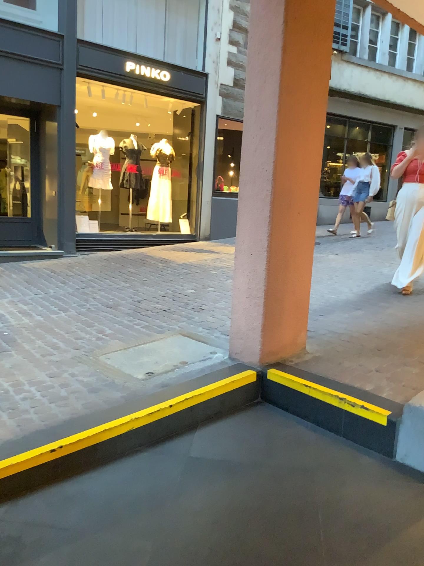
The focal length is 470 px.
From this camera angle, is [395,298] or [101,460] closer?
[101,460]

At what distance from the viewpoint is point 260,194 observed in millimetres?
2875

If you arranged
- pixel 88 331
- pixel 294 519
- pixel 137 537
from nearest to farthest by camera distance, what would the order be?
pixel 137 537 → pixel 294 519 → pixel 88 331

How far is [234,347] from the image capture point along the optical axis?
303 cm

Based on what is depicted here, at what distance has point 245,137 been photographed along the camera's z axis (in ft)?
9.44

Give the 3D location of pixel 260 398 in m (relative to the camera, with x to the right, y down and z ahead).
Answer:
(0.30, 0.75, 2.88)

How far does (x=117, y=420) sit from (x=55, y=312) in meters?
2.19

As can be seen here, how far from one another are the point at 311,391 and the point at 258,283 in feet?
2.39

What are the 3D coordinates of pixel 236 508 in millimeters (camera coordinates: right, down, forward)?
(99, 915, 1850)

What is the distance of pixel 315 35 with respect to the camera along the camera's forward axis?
109 inches

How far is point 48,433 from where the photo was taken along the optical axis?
209 centimetres

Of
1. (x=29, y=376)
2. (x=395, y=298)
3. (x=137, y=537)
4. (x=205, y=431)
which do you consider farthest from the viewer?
(x=395, y=298)

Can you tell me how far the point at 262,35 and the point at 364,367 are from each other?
207 centimetres

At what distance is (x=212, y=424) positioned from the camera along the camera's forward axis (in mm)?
2572

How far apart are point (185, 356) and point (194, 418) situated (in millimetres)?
620

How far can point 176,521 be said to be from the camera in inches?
69.4

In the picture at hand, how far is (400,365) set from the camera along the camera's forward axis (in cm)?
288

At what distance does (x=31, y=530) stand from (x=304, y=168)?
238 cm

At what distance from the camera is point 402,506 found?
6.36 feet

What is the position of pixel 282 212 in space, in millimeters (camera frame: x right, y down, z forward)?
(438, -395, 2869)

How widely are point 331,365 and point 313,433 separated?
557mm

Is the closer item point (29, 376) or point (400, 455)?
point (400, 455)

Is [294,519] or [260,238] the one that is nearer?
[294,519]
